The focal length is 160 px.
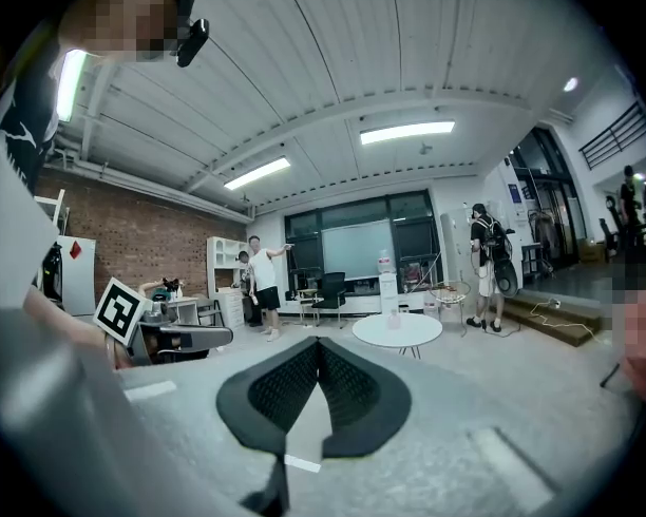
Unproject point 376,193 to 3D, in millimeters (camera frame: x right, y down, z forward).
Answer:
(1169, -1422, 3262)

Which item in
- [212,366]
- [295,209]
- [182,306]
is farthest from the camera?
[295,209]

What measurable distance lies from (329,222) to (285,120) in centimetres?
245.2

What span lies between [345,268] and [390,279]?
44.50 inches

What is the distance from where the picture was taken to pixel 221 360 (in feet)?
5.10

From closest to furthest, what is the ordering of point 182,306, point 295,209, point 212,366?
point 212,366
point 182,306
point 295,209

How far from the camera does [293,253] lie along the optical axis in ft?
13.07

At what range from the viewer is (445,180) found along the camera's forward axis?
263.7 cm

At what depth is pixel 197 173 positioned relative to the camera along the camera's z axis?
2.14 metres

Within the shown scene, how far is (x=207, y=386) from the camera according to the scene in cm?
101.9

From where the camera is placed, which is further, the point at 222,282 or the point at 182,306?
the point at 222,282

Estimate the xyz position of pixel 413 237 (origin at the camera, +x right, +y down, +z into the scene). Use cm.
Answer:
(191.5, -43.6, 311.6)

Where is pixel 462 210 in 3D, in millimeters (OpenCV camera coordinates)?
(2404, -823, 2170)

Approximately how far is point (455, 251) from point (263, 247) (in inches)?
160.39

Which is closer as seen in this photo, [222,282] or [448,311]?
[448,311]

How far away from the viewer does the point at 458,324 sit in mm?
1855

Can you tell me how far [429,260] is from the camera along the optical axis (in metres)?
2.99

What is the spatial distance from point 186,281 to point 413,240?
15.019ft

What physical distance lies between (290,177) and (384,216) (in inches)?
85.30

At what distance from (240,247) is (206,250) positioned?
0.81 metres

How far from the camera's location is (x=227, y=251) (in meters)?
3.19

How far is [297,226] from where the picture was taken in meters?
4.05
